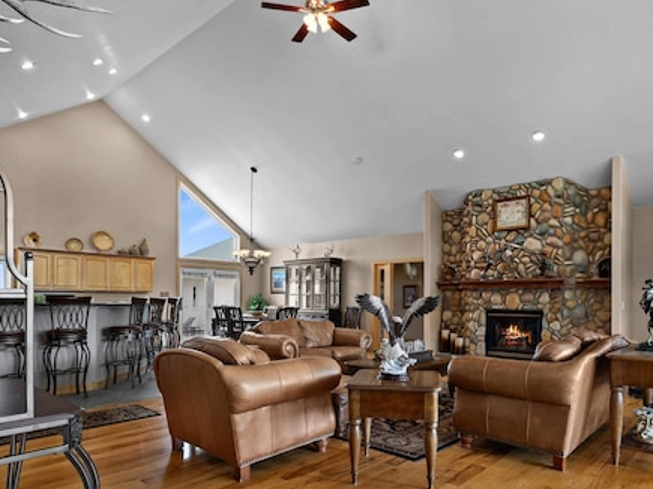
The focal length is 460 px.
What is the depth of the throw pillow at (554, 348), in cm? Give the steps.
Endpoints: (532, 357), (582, 344)
Physical span ≈ 34.6 cm
Span in pixels = sqrt((582 - 532)^2 + (357 - 344)^2) = 52 px
Depth = focal length * physical span / span in pixels = 460 * 34.6 / 52 = 306.1 cm
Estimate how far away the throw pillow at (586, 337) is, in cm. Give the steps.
Endpoints: (571, 331), (607, 337)
Physical span ≈ 27.4 cm
Span in pixels = sqrt((607 - 571)^2 + (337 - 331)^2) = 36 px
Depth = focal length * physical span / span in pixels = 460 * 27.4 / 36 = 350.1 cm
